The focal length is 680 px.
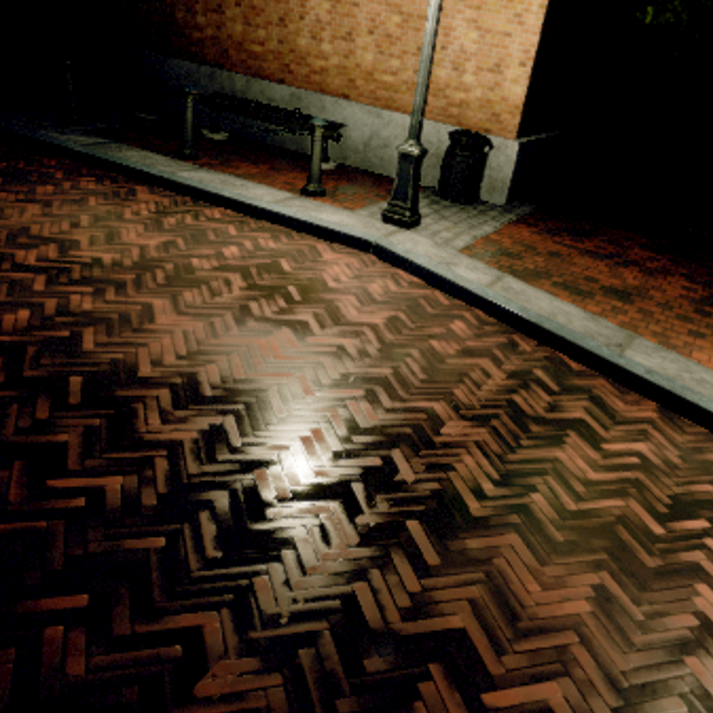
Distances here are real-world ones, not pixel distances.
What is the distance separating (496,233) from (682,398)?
168 inches

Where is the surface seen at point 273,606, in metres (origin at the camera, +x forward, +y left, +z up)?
(2.88, 0.37, -1.11)

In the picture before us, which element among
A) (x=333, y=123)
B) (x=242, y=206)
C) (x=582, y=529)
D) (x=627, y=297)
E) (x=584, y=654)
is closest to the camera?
(x=584, y=654)

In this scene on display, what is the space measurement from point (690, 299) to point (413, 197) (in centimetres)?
336

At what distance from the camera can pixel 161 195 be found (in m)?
8.64

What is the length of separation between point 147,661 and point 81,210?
611 cm

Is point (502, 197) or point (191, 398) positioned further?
point (502, 197)

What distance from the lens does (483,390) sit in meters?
5.12

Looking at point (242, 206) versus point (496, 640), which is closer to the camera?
point (496, 640)

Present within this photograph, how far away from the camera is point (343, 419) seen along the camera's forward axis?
444 cm

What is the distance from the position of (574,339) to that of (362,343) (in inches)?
73.4

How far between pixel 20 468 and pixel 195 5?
407 inches

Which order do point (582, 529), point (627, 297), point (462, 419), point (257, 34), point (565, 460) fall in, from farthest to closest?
point (257, 34)
point (627, 297)
point (462, 419)
point (565, 460)
point (582, 529)

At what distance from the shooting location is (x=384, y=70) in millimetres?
10785

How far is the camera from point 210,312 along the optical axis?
573 centimetres

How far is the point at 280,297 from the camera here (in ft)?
20.5

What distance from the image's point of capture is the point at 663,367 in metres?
5.65

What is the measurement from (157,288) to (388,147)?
235 inches

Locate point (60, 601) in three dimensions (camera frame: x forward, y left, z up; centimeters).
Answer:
(276, 124, -103)

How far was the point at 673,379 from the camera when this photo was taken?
17.7ft

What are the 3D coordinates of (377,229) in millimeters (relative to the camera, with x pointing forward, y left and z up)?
(8174, -259, 1389)

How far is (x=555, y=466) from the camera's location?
4.26 metres

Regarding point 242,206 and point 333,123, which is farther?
point 333,123
